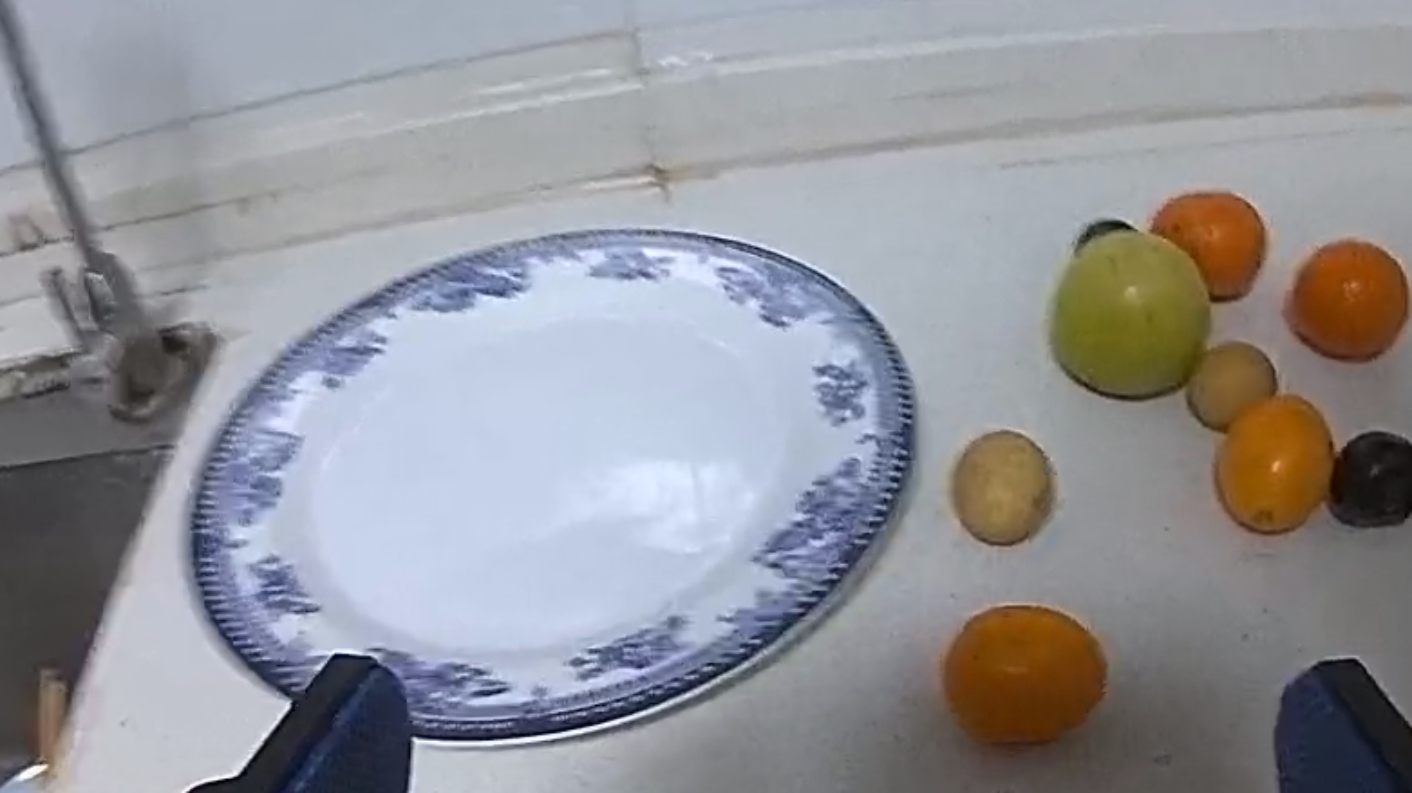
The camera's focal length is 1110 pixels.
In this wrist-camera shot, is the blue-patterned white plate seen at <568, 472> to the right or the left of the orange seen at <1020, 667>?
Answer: left
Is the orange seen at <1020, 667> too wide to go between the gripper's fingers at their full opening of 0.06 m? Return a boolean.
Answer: false
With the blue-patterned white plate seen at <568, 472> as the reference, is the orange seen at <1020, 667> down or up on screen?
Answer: down
